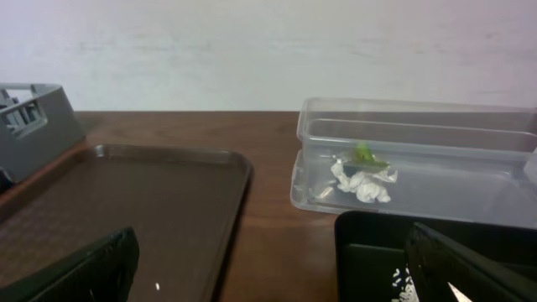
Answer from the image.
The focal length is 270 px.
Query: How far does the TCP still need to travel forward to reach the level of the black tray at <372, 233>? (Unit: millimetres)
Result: 153
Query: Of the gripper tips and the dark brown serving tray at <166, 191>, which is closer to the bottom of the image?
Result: the gripper tips
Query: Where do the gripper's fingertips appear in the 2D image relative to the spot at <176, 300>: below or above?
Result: above
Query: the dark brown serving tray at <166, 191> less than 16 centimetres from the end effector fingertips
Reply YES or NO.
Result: NO
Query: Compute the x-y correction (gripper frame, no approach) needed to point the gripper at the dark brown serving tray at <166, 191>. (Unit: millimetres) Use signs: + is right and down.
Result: -138, 136
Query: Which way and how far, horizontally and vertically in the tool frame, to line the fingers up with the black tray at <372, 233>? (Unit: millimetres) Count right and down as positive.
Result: 111, 128
